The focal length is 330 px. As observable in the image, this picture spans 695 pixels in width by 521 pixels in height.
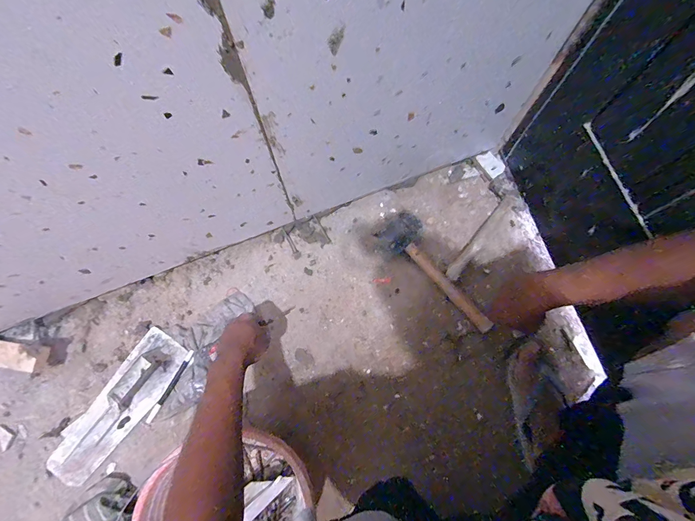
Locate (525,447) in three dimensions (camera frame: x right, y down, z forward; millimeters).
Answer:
(325, 340, 602)

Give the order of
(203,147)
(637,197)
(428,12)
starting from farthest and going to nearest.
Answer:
(637,197), (203,147), (428,12)

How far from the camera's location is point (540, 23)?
489mm

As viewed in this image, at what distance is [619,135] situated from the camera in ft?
1.635

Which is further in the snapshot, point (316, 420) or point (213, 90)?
point (316, 420)

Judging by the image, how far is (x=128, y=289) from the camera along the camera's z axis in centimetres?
72.4

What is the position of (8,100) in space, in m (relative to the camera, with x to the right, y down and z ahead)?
(-0.307, -0.144, 0.299)

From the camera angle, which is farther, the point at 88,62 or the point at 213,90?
the point at 213,90

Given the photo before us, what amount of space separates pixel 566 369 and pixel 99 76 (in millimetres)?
854

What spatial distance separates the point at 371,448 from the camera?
0.627 metres

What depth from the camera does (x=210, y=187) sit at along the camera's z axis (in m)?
0.520

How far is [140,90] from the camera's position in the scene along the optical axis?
33.9cm

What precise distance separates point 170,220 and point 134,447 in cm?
44.5

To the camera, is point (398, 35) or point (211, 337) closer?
point (398, 35)

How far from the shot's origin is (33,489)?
0.617 meters

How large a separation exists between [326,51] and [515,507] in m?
0.743

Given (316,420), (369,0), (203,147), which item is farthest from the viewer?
(316,420)

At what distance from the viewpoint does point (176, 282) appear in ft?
2.404

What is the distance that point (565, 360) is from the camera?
2.193 ft

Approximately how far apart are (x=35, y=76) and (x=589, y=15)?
687mm

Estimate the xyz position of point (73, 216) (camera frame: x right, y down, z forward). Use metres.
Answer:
(-0.384, -0.061, 0.462)

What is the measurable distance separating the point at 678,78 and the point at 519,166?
334mm

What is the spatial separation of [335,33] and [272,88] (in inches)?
3.72
